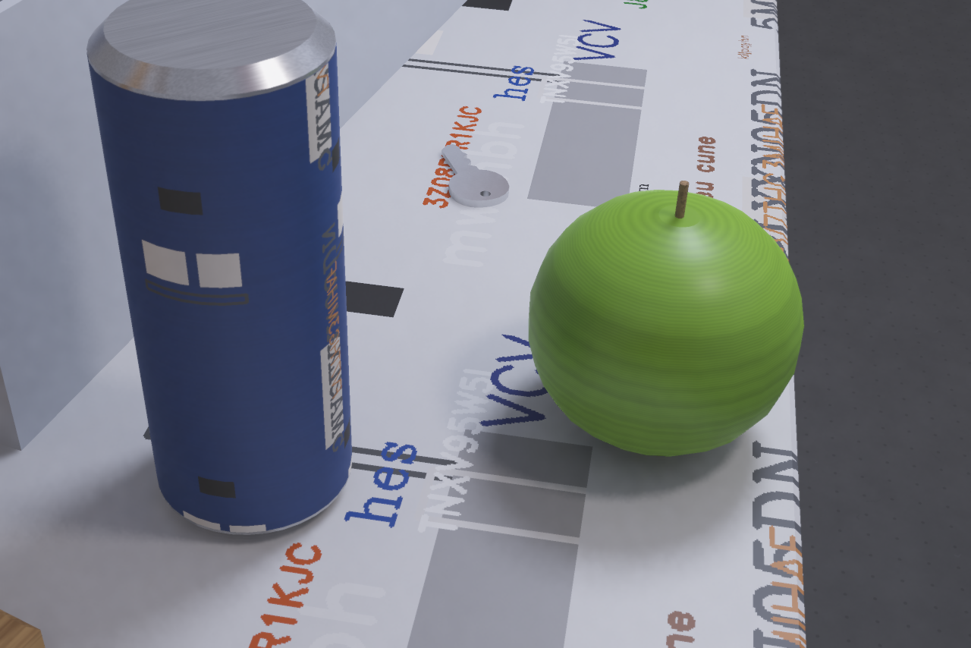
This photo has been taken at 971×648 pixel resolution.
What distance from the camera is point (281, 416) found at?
1.019 feet

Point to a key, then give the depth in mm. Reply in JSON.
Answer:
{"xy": [473, 181], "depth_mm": 480}

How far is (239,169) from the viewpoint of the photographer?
26.7cm

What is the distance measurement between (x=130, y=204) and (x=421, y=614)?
12.3 centimetres

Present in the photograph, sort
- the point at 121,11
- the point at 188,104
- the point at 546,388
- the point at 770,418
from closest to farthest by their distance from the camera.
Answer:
the point at 188,104 → the point at 121,11 → the point at 546,388 → the point at 770,418

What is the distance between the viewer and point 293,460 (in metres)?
0.321

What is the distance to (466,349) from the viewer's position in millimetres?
403

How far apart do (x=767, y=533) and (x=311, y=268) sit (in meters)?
0.144

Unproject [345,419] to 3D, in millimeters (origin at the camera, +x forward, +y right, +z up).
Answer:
(335, -37, -25)

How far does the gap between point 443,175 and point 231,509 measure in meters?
0.200

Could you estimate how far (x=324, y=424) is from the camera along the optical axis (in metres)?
0.323

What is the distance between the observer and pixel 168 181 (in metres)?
0.268

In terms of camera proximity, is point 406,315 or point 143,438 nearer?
point 143,438

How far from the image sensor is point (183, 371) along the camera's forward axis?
11.82 inches

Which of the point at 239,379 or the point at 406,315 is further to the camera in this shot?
the point at 406,315

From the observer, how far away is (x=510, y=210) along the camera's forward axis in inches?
18.50

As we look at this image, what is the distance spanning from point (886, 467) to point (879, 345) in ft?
0.660

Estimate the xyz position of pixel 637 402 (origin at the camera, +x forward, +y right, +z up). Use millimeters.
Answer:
(329, 39, -20)
